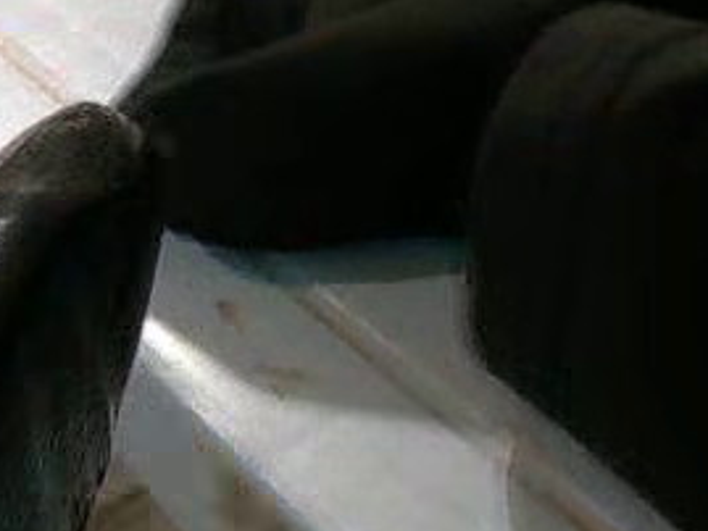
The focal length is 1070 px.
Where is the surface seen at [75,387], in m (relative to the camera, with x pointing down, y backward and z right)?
(0.009, -0.081, -0.020)

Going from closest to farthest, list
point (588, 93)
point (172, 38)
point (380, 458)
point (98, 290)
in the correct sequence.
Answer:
1. point (98, 290)
2. point (588, 93)
3. point (380, 458)
4. point (172, 38)

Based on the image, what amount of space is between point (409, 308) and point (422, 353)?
0.037 ft

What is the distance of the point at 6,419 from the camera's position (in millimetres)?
69

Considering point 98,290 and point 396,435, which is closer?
point 98,290

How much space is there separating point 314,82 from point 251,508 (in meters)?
0.076

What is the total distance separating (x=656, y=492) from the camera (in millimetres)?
174

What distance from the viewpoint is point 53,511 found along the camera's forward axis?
0.263 ft

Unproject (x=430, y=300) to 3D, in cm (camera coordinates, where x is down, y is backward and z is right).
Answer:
(0.7, -21.8, 1.6)

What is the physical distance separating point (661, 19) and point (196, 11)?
12.5cm

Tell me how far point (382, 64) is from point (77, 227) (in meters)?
0.122

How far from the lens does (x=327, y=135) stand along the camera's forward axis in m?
0.199

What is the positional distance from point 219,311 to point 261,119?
41 millimetres

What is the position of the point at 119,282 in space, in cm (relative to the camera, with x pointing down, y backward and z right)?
(0.1, -8.8, -1.9)

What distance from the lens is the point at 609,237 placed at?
0.526 feet

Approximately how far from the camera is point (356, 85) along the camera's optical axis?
194 mm

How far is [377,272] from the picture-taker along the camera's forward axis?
22.2 cm

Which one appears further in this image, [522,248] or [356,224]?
[356,224]

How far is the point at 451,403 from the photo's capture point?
201mm

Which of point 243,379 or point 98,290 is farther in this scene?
point 243,379

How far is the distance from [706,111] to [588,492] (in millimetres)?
71

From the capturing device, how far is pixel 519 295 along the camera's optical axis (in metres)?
0.179

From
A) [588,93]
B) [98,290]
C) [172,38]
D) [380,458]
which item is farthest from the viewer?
[172,38]
